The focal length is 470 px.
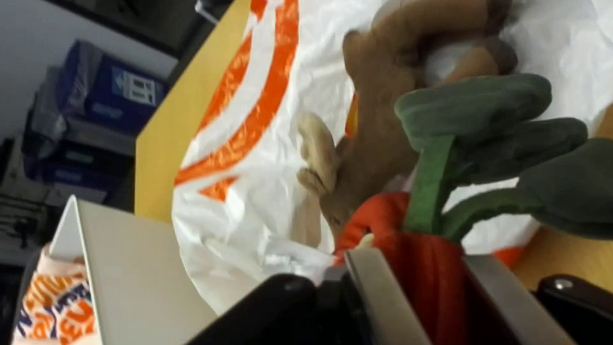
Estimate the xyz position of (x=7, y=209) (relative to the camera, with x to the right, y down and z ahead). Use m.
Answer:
(-2.970, 0.375, 4.662)

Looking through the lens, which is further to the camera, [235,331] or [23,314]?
[23,314]

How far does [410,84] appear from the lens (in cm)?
32.8

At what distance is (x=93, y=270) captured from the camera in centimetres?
51.2

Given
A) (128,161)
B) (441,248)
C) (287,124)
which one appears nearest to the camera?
(441,248)

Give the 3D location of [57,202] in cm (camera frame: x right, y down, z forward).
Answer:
(-252.1, 30.6, 475.2)

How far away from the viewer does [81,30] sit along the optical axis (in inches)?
152.40

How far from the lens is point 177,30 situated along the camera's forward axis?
4.394 meters

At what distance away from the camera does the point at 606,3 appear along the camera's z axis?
0.979ft

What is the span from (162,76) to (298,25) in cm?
429.9

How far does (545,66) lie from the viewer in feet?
1.020

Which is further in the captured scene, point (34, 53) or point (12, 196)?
point (12, 196)

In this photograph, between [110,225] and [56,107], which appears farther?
[56,107]

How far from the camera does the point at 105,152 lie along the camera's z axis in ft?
14.539

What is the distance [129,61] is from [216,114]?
13.682 ft

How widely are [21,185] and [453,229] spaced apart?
526.5 centimetres

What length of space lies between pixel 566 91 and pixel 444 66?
0.269ft

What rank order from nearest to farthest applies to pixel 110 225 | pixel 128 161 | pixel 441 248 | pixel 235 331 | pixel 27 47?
pixel 235 331
pixel 441 248
pixel 110 225
pixel 27 47
pixel 128 161

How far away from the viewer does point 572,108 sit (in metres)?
0.291

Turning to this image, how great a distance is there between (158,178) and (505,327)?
856 millimetres

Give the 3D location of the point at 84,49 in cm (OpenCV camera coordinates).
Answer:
(-183.6, -101.7, 393.2)

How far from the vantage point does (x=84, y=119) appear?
3.963m

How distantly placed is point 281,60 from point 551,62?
21.1 cm
